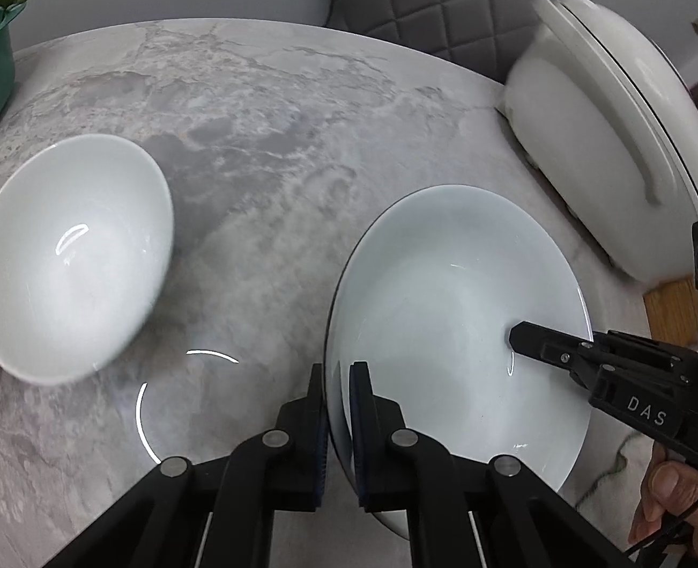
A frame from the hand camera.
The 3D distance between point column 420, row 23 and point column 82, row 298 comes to 26.3 in.
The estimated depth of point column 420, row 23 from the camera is 18.8 in.
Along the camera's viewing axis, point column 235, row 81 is 9.1 in out.
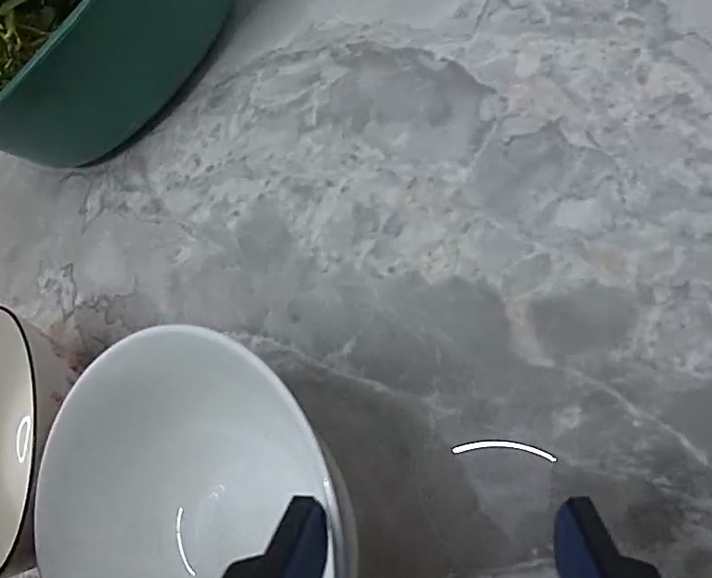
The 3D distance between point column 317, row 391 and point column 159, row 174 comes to 6.2 in.
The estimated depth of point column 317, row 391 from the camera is 7.8 in.
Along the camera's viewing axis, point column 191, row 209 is 10.3 in out.
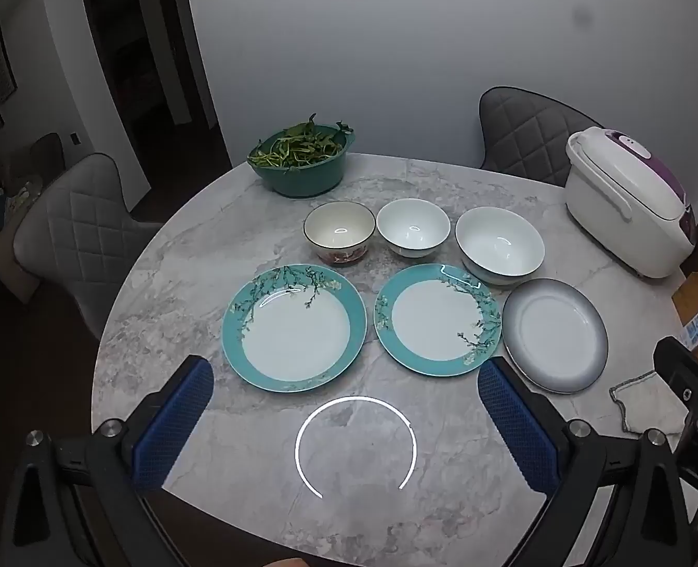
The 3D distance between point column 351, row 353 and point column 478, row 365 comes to 6.9 in.
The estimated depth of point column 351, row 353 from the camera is 16.5 in.
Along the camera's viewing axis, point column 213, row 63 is 38.9 in out.
